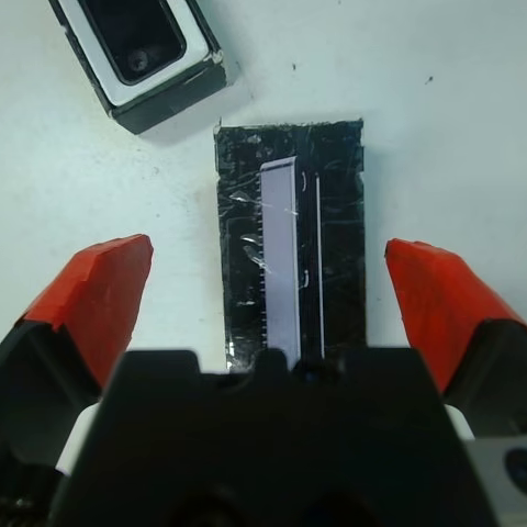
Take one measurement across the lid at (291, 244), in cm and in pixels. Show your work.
Physical span ≈ 5.5 cm
Edges: (220, 248), (365, 240)
Span in the image = sqrt((365 - 220)^2 + (248 - 240)^2) = 145 px
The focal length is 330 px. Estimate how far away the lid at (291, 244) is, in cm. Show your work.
Depth = focal length * physical span / span in the image = 330 * 5.5 / 145 = 12.5 cm
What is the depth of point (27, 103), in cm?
15.2
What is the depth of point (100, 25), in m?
0.129
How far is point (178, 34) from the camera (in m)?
0.128
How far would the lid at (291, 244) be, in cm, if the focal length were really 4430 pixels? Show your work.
Depth = focal length * physical span / span in the image = 4430 * 5.5 / 145 = 168.0 cm
